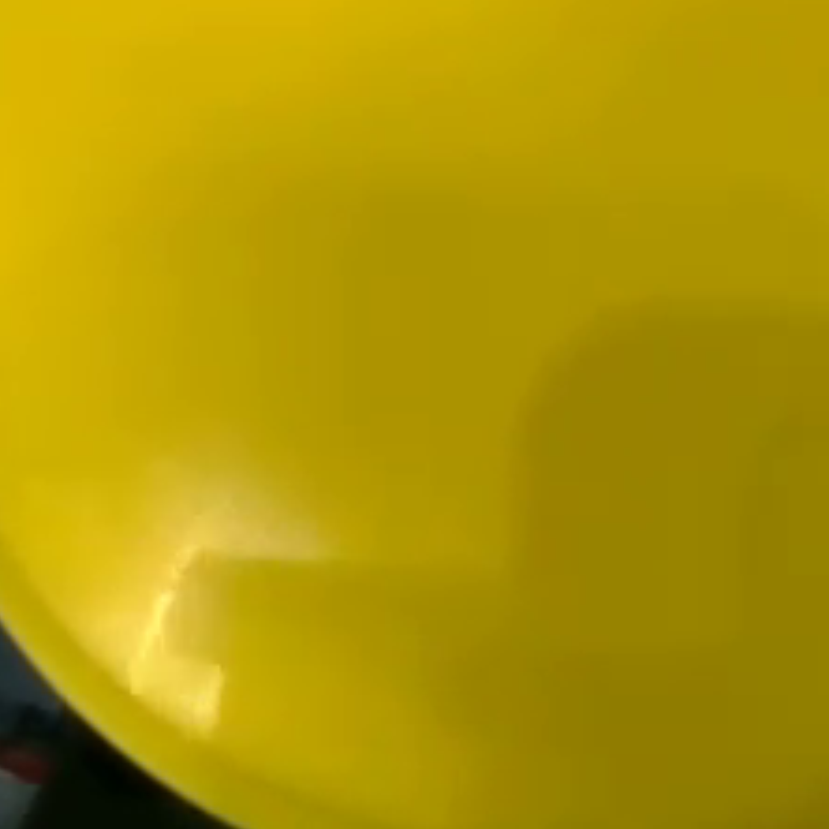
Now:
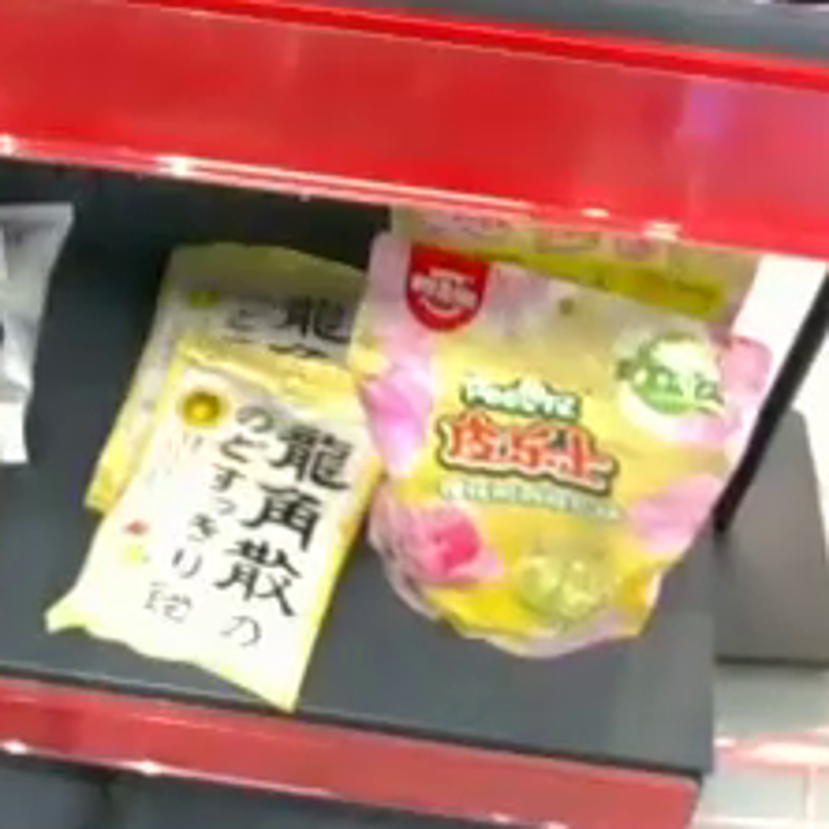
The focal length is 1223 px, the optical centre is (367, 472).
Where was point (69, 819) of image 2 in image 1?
hidden
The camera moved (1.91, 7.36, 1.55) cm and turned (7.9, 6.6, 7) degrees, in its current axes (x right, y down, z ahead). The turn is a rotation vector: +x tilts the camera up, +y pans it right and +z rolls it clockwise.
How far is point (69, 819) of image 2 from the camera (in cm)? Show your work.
In image 1: hidden, so can't triangulate
Estimated depth ≈ 98.5 cm
